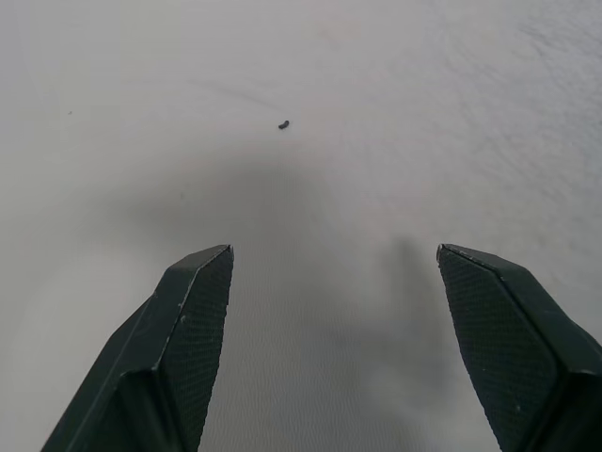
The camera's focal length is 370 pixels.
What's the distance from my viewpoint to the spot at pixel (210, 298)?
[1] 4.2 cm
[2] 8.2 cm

[2]

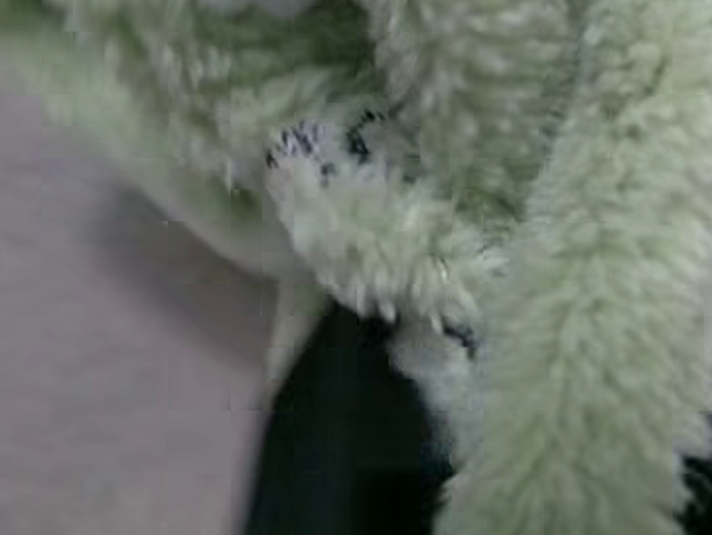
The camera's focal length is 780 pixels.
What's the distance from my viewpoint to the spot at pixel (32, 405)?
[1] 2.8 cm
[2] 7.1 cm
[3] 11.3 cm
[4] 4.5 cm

[3]

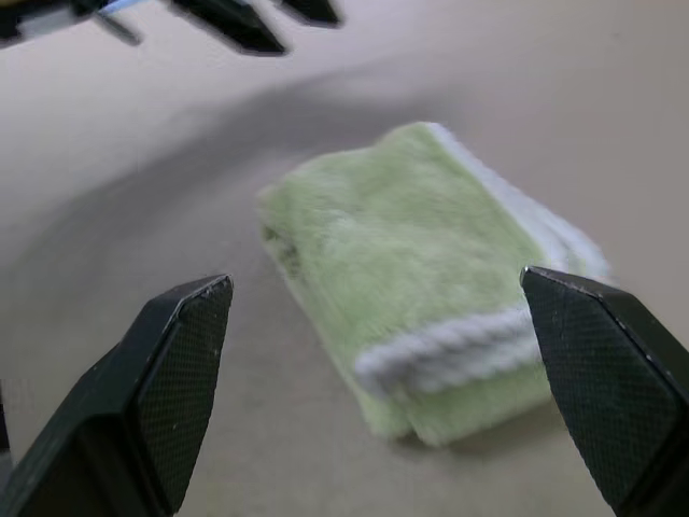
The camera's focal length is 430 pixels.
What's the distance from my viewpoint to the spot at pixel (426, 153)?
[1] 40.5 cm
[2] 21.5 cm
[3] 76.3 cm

[2]

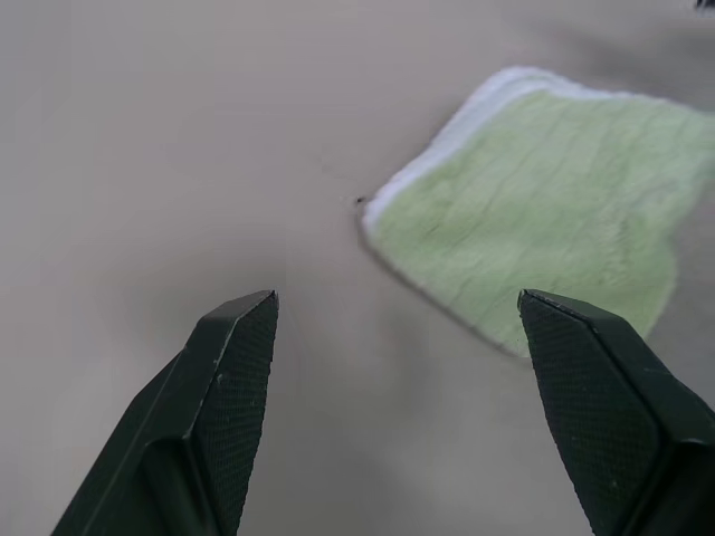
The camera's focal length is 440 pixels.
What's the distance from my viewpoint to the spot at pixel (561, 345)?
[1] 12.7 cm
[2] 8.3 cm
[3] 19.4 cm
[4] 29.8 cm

[2]

